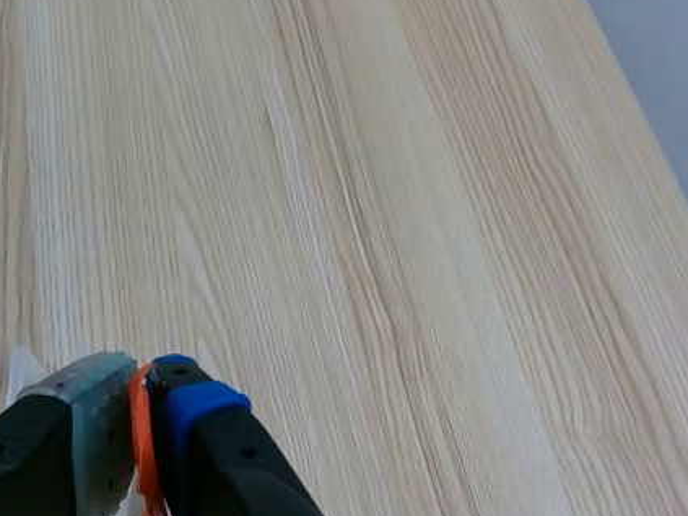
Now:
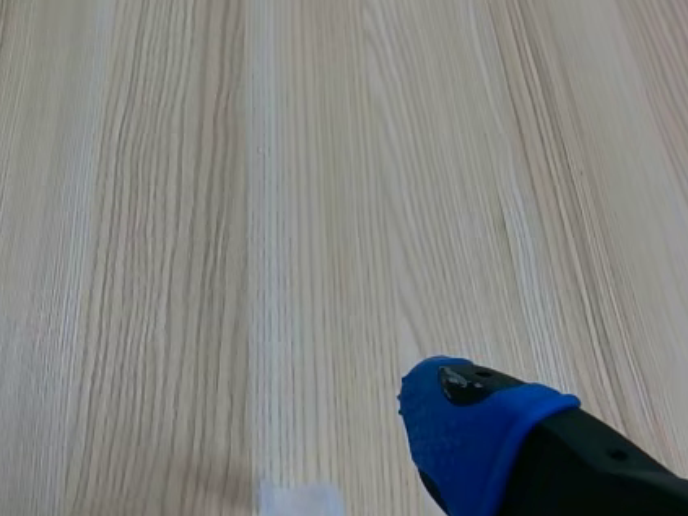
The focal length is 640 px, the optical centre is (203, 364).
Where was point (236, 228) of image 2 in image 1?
[16, 145]
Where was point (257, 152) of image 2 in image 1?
[33, 72]
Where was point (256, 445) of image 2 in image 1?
[46, 340]
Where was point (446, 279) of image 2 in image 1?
[217, 174]
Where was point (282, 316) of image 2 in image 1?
[64, 222]
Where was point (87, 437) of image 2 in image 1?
out of view
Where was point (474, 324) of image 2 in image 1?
[244, 212]
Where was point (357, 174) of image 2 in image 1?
[131, 86]
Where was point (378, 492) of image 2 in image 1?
hidden
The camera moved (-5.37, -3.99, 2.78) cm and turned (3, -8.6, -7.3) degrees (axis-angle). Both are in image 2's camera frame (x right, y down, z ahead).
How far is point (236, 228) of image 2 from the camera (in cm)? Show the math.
Same point in image 1: (16, 145)
Lens distortion: small
With the camera's turn undone = (16, 145) rotated by (-3, 8.6, 7.3) degrees = (144, 172)
Parallax in x = 144 - 236 = -92 px
Pixels from centre = 144 - 203 = -59 px
Depth = (focal length * move right - pixels from centre * move ahead) / parallax = (640 * (-5.37) - (-59) * 2.78) / (-92) = (-3436.8 - (-164.02)) / (-92) = -3272.78 / (-92) = 35.6 cm
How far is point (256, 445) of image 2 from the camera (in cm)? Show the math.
Same point in image 1: (46, 340)
Lens distortion: small
With the camera's turn undone = (46, 340) rotated by (-3, 8.6, 7.3) degrees = (147, 360)
Parallax in x = 147 - 256 = -109 px
Pixels from centre = 147 - 203 = -56 px
Depth = (focal length * move right - pixels from centre * move ahead) / parallax = (640 * (-5.37) - (-56) * 2.78) / (-109) = (-3436.8 - (-155.68)) / (-109) = -3281.12 / (-109) = 30.1 cm
